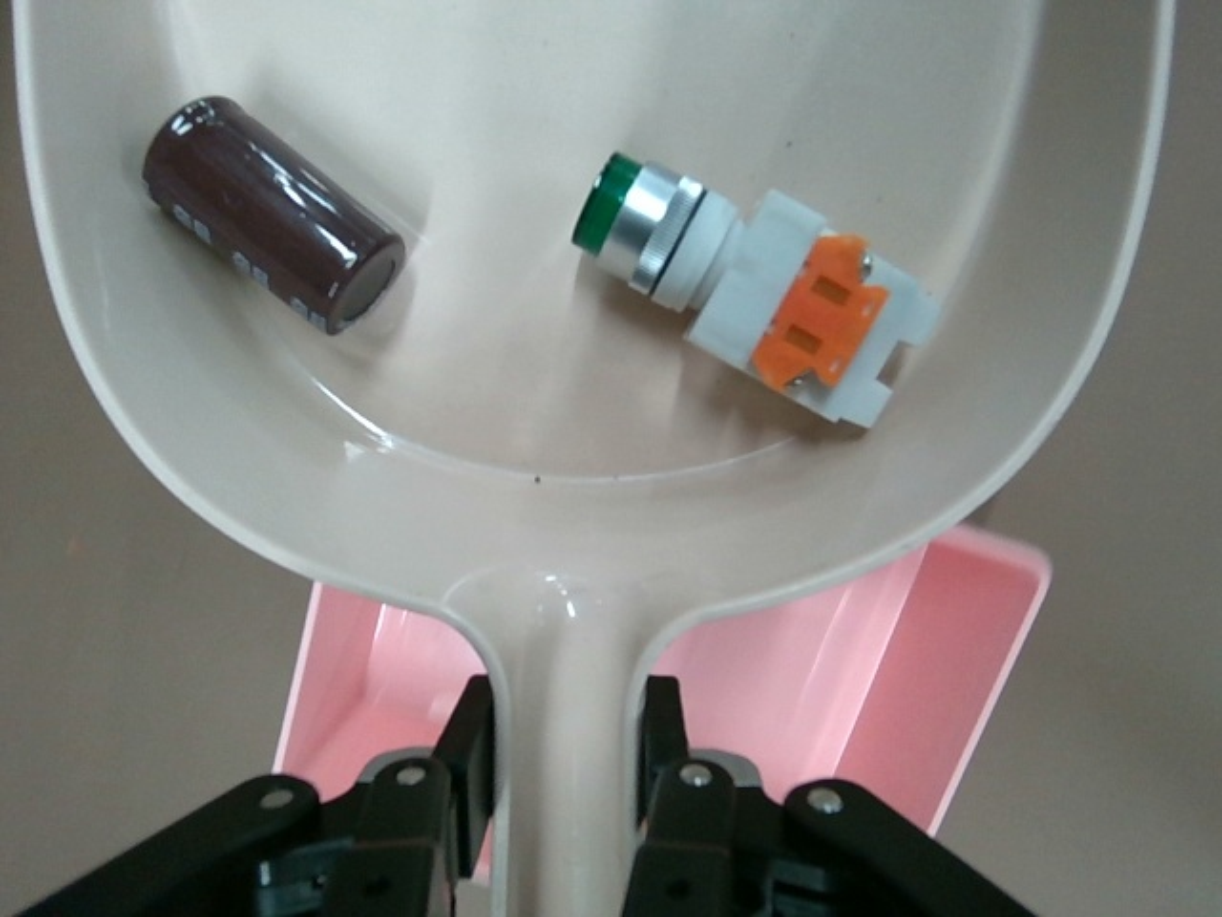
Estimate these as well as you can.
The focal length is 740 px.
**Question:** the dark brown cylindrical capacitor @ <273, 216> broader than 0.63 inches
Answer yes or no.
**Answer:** yes

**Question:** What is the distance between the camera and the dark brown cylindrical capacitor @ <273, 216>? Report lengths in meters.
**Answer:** 0.158 meters

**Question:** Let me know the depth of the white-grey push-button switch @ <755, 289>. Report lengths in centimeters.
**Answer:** 17.1 centimeters

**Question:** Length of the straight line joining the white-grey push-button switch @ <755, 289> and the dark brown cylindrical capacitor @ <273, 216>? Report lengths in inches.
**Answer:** 4.2 inches

